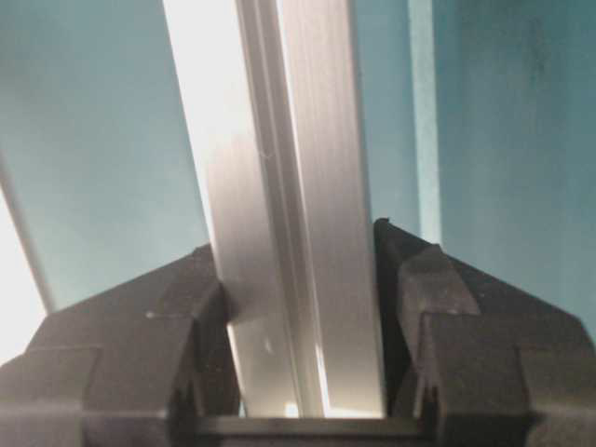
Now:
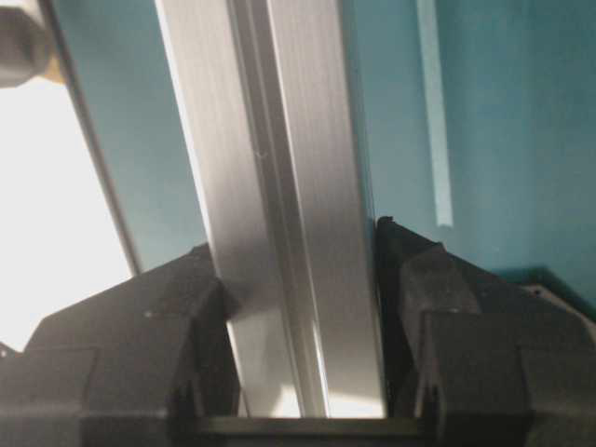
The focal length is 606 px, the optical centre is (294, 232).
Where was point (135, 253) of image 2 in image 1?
hidden
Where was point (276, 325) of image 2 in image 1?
moved
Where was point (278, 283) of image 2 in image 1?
moved
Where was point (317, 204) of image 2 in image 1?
moved
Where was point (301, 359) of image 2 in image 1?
moved
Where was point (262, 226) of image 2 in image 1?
moved
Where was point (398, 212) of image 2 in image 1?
hidden
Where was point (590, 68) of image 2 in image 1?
out of view
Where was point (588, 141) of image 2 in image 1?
out of view
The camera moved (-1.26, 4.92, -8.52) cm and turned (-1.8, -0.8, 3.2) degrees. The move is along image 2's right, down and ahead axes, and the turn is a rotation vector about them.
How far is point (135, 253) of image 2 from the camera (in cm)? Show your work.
Same point in image 1: hidden, so can't triangulate
Depth ≈ 55.2 cm
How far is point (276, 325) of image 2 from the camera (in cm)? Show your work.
Same point in image 1: it moved, so can't triangulate
Depth ≈ 11.8 cm
